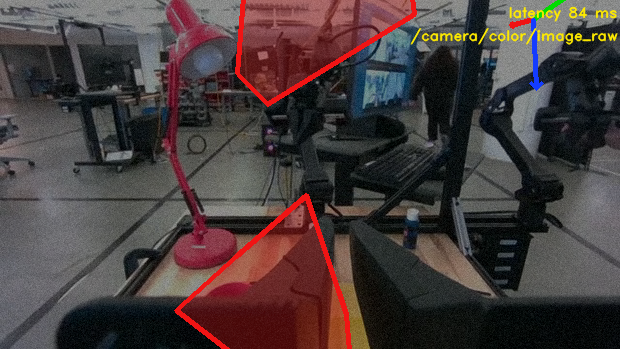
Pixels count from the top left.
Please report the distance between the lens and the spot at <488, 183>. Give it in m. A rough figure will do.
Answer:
around 2.9 m
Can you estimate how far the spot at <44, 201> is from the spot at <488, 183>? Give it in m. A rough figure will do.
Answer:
around 3.7 m
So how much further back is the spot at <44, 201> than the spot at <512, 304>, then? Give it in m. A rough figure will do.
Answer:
around 2.4 m
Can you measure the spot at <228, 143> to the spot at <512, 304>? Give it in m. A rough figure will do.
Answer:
around 3.8 m
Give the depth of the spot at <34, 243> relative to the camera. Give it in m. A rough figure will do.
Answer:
around 2.0 m
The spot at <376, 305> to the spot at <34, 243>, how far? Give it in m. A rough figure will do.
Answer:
around 2.6 m
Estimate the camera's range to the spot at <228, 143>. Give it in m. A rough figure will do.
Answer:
around 3.7 m
